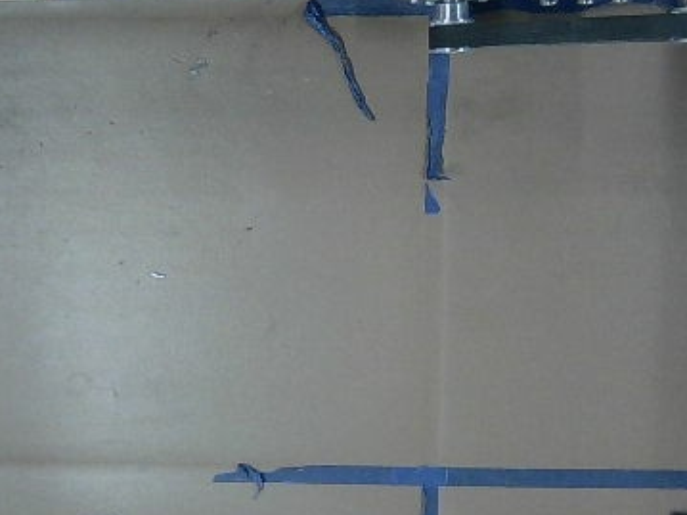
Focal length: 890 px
What is the direct line distance between point (532, 374) and point (443, 443), in mm? Answer: Around 59 millimetres.
I'd like the distance from the camera to point (443, 443). [mm] Answer: Around 467 millimetres.
Along the viewing direction, how far away is point (448, 58), in mm? Answer: Around 430 millimetres.
In this picture, how far from the camera is point (159, 244), in mm? Answer: Around 452 millimetres.
